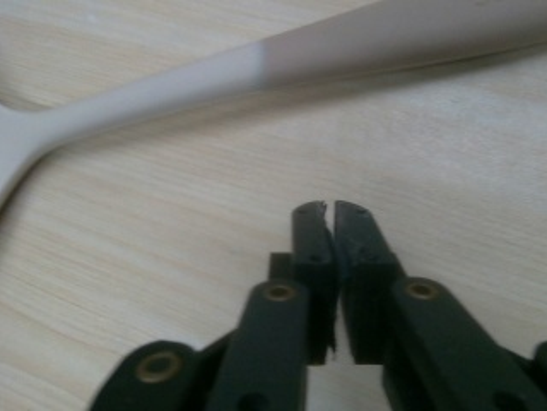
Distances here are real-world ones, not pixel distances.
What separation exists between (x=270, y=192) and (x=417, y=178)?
1.98 inches

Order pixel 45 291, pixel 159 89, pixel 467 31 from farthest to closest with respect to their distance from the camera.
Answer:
1. pixel 45 291
2. pixel 159 89
3. pixel 467 31

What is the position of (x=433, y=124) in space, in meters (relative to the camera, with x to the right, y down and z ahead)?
(0.052, -0.027, 0.118)

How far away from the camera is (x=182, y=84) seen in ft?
0.432

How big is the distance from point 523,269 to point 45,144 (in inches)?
7.11

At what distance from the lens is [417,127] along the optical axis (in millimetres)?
120

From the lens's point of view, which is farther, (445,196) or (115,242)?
(115,242)

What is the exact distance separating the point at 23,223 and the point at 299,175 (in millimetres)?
120

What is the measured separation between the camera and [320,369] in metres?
0.127

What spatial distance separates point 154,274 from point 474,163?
0.120m

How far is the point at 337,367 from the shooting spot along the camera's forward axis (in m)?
0.126

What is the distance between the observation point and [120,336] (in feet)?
0.485

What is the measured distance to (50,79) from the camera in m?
0.160

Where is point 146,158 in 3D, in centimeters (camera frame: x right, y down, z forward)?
(-4.9, -1.8, 14.7)

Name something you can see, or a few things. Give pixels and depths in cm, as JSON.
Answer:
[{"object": "spoon", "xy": [359, 55], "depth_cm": 11.7}]

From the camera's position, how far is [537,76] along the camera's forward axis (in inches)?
4.34

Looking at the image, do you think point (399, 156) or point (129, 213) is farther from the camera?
point (129, 213)

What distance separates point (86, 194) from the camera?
0.504ft
